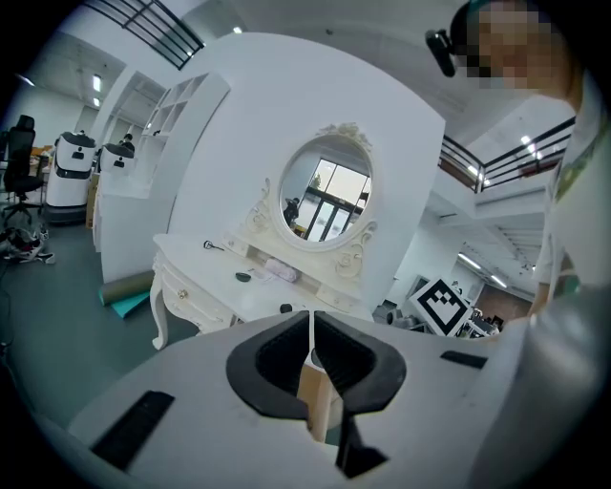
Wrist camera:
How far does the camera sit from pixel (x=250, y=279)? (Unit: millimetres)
508 millimeters
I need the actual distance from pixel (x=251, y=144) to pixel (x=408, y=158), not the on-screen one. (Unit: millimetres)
913 millimeters
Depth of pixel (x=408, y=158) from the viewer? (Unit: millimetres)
601 millimeters
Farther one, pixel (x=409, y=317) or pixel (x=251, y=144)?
Pixel (x=251, y=144)
